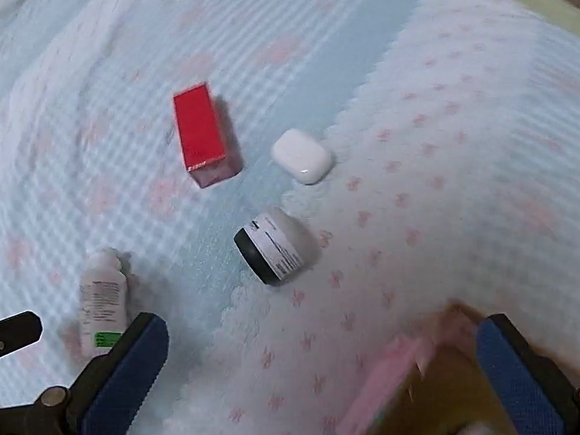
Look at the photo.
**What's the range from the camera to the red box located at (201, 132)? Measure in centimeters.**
34.1cm

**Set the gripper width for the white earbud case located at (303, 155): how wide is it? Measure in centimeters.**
4.4cm

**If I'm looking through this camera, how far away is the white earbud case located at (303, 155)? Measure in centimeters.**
35.4cm

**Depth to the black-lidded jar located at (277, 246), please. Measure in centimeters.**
28.8cm

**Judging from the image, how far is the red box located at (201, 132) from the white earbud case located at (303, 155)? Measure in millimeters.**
105mm

